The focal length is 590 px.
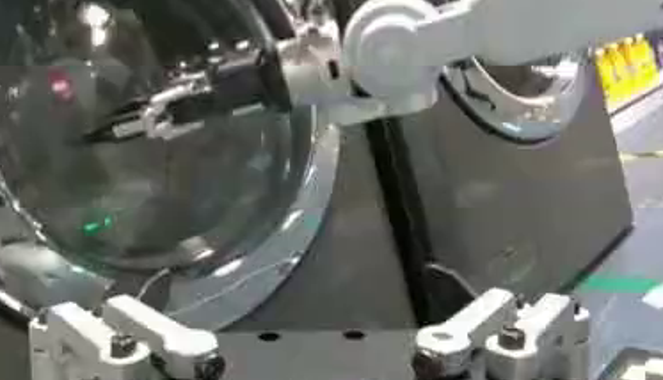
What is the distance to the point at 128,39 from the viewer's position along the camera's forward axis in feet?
2.244

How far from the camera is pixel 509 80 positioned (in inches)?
44.69

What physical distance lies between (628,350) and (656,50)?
2.669 meters

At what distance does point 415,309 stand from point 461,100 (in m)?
0.364

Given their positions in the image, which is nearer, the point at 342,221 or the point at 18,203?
the point at 18,203

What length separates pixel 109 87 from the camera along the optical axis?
2.183 feet

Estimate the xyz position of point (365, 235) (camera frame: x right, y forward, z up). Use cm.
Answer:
(4.8, 90.5, -6.6)

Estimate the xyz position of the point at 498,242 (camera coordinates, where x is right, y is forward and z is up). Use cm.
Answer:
(29.2, 108.6, -9.0)

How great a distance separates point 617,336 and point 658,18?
725 mm

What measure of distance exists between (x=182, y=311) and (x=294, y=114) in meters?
0.295

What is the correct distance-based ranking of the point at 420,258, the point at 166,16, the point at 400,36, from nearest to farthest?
the point at 400,36 < the point at 166,16 < the point at 420,258

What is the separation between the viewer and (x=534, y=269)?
115.1 centimetres

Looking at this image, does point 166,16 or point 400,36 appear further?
point 166,16

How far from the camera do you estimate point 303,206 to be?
726mm

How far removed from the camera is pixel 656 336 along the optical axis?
98.6 cm

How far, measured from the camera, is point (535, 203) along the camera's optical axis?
1.177 m

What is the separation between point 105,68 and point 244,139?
0.195 metres

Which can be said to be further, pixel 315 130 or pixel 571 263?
pixel 571 263

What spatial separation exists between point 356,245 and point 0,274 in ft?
1.615

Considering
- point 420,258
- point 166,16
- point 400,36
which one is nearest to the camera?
point 400,36

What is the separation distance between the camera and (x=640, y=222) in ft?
4.836

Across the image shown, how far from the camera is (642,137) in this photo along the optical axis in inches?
92.31

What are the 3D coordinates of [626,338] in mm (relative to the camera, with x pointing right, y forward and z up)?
(466, 1008, -233)
